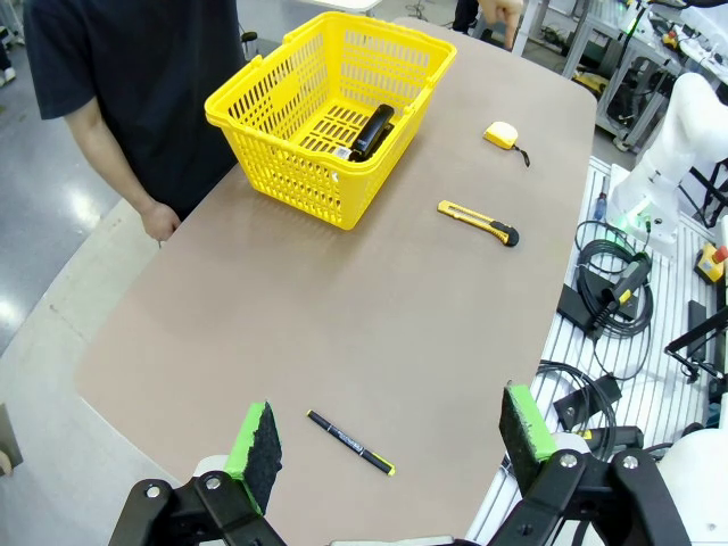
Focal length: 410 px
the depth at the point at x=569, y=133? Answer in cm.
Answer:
80.7 cm
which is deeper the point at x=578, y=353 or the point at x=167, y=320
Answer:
the point at x=578, y=353
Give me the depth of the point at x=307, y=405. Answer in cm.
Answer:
51.4 cm
